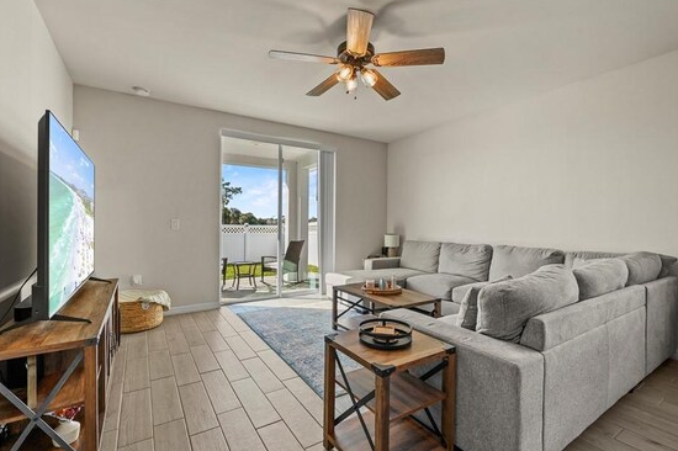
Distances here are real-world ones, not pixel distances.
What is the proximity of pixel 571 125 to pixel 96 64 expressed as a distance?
466cm

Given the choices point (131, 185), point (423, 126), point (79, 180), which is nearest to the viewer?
point (79, 180)

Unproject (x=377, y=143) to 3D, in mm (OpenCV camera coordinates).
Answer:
(686, -1438, 5801)

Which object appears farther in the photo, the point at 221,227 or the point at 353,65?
the point at 221,227

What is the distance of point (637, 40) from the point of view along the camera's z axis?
2.58 meters

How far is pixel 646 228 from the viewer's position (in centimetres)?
289

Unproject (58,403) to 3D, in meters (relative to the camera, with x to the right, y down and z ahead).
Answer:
(-1.19, 0.76, 1.40)

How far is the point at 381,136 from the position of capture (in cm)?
542

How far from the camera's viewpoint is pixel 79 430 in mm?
1615

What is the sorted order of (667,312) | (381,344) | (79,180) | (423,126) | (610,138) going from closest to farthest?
(381,344), (79,180), (667,312), (610,138), (423,126)

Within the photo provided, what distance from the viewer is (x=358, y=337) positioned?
1618 millimetres

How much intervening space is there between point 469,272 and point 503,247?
506 mm

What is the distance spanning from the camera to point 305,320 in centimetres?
372

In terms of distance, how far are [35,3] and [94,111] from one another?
1.54m

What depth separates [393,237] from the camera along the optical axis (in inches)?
212

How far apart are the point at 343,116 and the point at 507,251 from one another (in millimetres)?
2662

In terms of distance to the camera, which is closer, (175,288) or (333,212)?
(175,288)

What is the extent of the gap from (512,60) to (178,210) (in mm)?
3881

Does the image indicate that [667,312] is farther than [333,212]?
No

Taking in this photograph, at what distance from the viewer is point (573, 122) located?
11.1 ft

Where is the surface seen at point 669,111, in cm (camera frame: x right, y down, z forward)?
(281, -96, 278)

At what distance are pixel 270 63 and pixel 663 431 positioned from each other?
3.74m

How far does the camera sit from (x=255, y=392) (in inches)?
86.9
